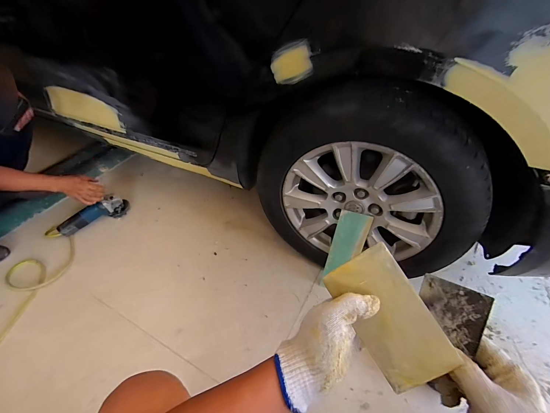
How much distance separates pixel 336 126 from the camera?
0.695m

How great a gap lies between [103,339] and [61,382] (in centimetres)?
12.9

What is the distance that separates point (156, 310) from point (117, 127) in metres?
0.682

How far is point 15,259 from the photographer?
100.8cm

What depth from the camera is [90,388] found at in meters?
0.753

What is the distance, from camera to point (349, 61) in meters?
0.595

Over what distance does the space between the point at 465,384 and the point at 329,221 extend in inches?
24.91

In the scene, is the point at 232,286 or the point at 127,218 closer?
the point at 232,286

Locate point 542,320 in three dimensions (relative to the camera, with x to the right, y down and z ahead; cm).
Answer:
(101.2, 43.2, 102.2)

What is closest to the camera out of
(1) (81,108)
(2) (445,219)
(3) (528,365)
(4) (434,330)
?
(4) (434,330)

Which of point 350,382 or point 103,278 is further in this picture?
point 103,278

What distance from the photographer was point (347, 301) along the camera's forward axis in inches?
11.91

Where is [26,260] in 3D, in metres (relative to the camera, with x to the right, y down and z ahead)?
(-0.921, 0.200, 1.006)

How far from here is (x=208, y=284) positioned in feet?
3.229

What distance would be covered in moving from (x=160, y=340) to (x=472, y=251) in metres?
1.333

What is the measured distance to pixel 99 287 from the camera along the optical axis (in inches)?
36.43

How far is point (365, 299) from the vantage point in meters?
0.306

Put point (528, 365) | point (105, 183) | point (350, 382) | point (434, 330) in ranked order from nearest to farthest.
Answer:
point (434, 330) < point (350, 382) < point (528, 365) < point (105, 183)

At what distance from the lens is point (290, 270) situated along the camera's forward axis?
1.004 m

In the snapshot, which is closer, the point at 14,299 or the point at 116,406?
the point at 116,406

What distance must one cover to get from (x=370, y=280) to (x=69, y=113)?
1294mm

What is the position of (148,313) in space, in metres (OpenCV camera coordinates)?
(-0.416, 0.353, 0.894)

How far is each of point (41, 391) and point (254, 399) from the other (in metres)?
0.802
